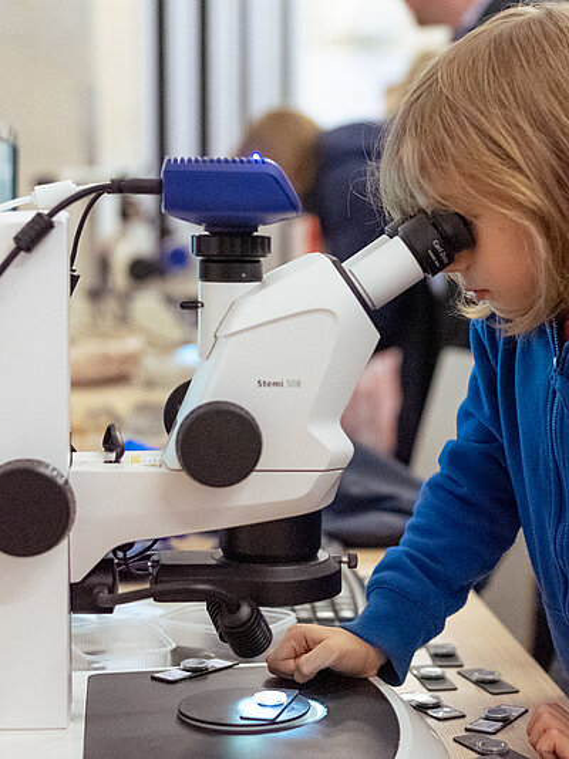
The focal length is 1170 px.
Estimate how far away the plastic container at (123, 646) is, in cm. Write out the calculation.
Edges: (71, 645), (175, 646)
True size ≈ 9.6 cm
Apparent size = sqrt((175 - 71)^2 + (646 - 645)^2) = 104 px
Distance from the camera = focal length * true size / apparent size = 1170 * 9.6 / 104 = 108.0 cm
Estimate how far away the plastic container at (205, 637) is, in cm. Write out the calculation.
Edges: (156, 618), (289, 627)
True size ≈ 13.0 cm
Apparent size = sqrt((289 - 156)^2 + (627 - 618)^2) = 133 px
Distance from the camera = focal length * true size / apparent size = 1170 * 13.0 / 133 = 114.4 cm
